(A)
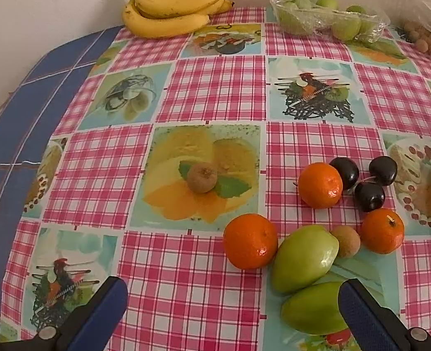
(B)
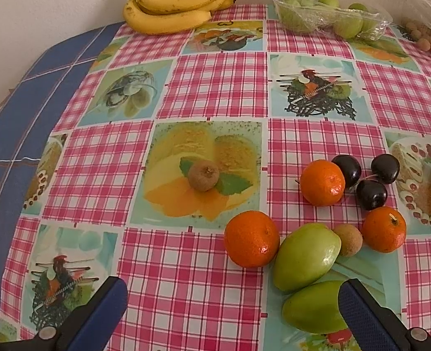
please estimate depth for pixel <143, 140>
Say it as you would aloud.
twenty-six centimetres
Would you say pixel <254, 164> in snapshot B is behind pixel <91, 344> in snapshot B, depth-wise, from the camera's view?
yes
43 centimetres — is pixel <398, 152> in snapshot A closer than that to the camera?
yes
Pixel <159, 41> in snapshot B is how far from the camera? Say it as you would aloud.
thirty-eight centimetres
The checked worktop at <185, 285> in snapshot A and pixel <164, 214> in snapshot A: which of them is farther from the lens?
pixel <164, 214> in snapshot A
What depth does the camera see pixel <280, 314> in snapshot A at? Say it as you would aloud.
fifteen centimetres
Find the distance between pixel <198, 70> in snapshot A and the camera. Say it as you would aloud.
thirty-two centimetres
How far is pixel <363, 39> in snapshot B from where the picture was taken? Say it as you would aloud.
thirty centimetres
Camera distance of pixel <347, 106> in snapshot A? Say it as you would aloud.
twenty-five centimetres
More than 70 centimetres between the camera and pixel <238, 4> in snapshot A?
no
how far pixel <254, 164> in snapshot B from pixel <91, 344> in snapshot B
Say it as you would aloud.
nineteen centimetres
